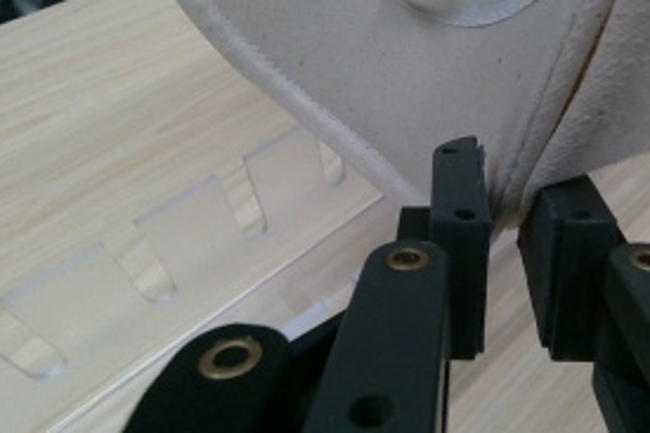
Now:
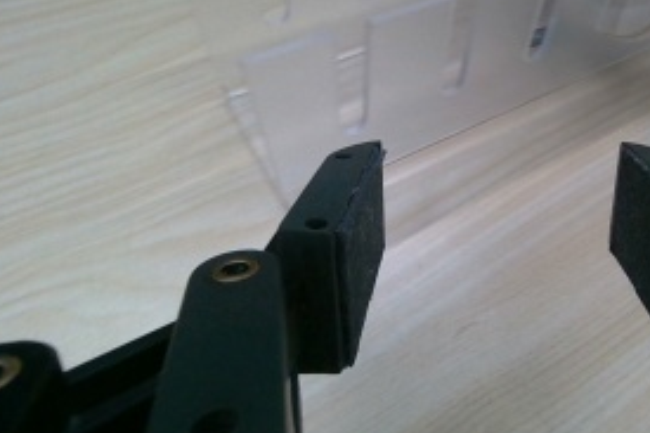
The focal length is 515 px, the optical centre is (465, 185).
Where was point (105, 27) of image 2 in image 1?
out of view
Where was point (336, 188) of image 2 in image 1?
on the gripper
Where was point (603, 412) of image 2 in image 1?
out of view
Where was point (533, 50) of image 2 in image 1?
hidden
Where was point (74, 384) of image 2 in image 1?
on the gripper
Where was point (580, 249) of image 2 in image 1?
out of view
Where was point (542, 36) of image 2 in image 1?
hidden
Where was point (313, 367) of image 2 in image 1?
on the gripper
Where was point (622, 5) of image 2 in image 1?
hidden
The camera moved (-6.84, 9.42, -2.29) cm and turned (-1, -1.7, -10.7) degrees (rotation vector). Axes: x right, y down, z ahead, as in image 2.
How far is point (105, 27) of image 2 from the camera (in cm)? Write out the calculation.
Same point in image 1: out of view, so can't triangulate
Depth ≈ 23.0 cm
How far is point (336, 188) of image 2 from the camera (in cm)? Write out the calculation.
Same point in image 1: it moves with the camera, so can't triangulate
Depth ≈ 9.1 cm
